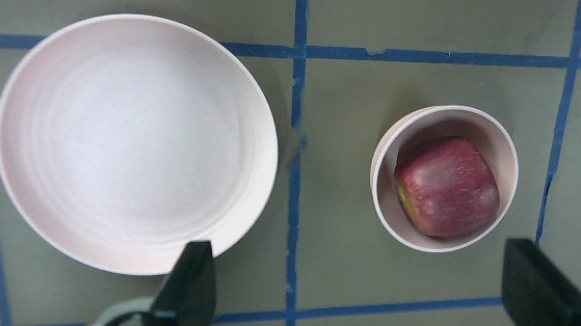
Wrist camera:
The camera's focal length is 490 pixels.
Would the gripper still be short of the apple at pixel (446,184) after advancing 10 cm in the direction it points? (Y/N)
Y
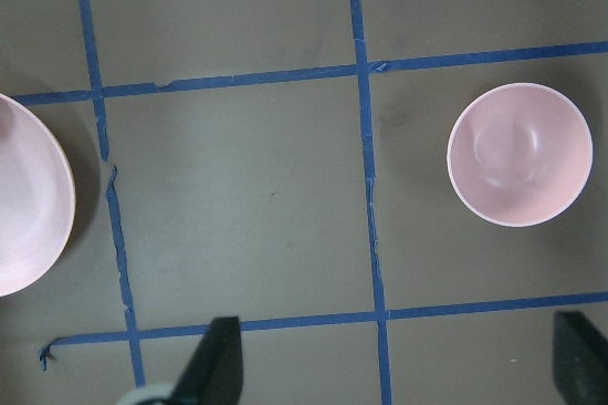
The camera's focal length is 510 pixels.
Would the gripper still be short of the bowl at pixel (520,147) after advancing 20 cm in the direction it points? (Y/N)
Y
